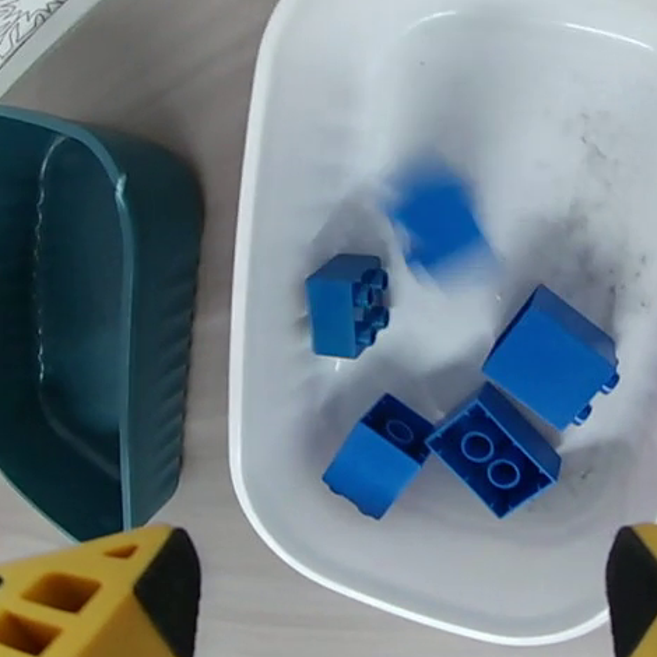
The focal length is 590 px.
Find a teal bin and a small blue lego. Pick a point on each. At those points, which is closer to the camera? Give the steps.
Teal bin: at (80, 221), depth ≈ 30.4 cm
Small blue lego: at (383, 450), depth ≈ 22.9 cm
Compare the depths: 22.9 < 30.4
Answer: small blue lego
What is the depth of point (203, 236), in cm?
27.7
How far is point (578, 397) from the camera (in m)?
0.197
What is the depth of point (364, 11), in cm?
19.7
